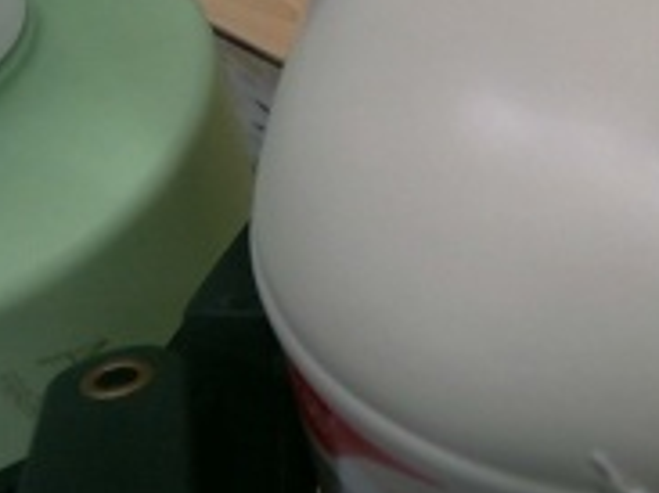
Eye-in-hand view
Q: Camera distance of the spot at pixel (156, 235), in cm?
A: approximately 10.6 centimeters
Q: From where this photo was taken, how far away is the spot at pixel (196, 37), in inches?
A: approximately 4.5 inches
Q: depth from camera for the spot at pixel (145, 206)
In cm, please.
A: approximately 10.3 centimeters
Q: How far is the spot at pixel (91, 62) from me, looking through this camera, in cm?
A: approximately 11.1 centimeters
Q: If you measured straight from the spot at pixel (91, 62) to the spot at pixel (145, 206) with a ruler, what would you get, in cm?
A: approximately 2.3 centimeters
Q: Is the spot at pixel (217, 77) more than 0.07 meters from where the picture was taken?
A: yes
